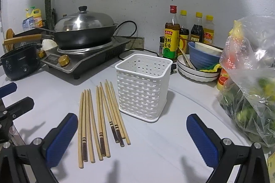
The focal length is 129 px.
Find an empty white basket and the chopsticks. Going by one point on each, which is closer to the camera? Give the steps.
Empty white basket: pixel (143, 90), depth ≈ 24.2 cm
Chopsticks: pixel (99, 120), depth ≈ 27.2 cm
Depths: 24.2 < 27.2
Answer: empty white basket
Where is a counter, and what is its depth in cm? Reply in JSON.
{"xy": [150, 166], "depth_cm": 18.0}
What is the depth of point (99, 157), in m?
0.191
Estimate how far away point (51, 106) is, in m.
0.310
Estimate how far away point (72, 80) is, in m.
0.444
